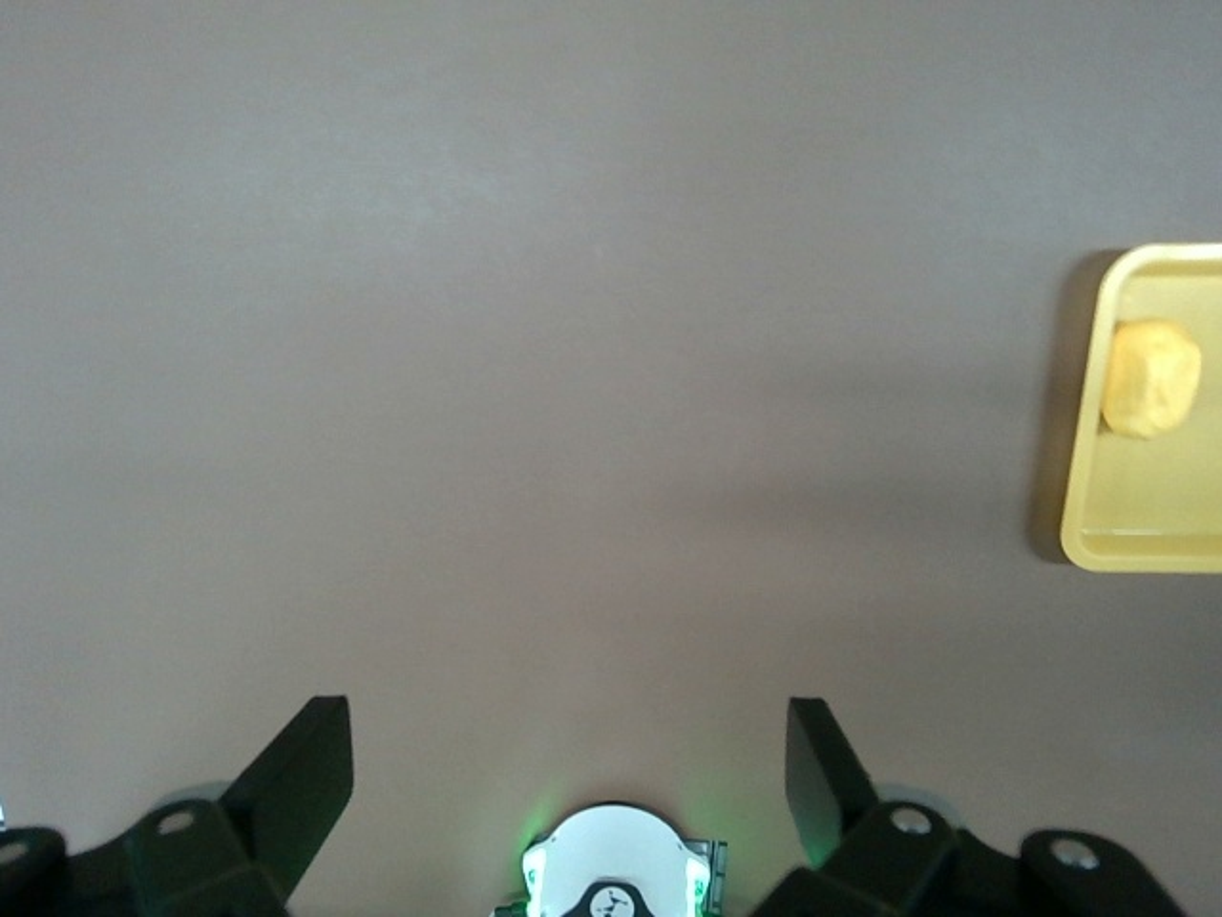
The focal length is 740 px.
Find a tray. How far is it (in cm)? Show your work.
Pixel: (1142, 497)
Edges: (1141, 247), (1141, 570)
Span in the image = 570 − 247 = 323 px
True span ≈ 26.2 cm
Depth = focal length × true span ÷ span in the image = 740 × 26.2 ÷ 323 = 60.0 cm
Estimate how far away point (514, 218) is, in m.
0.594
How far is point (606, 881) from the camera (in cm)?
69.8
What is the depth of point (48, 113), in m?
0.599
